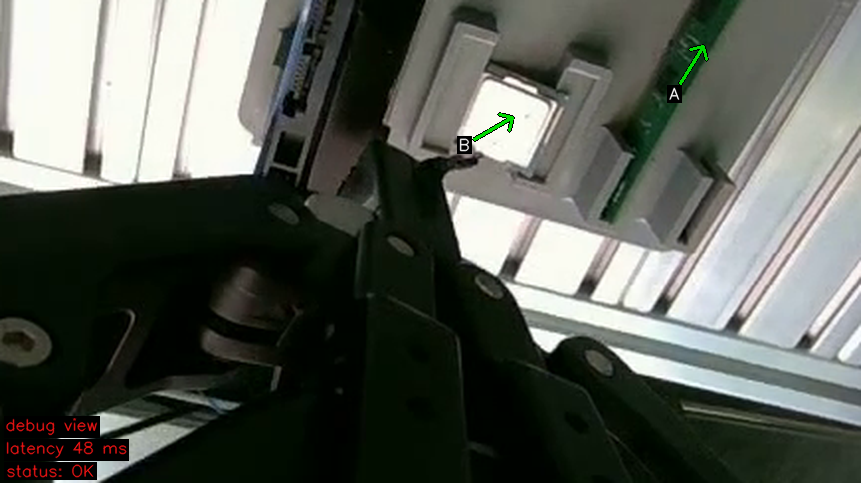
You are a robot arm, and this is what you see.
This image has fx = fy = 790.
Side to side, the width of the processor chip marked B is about 31 millimetres.
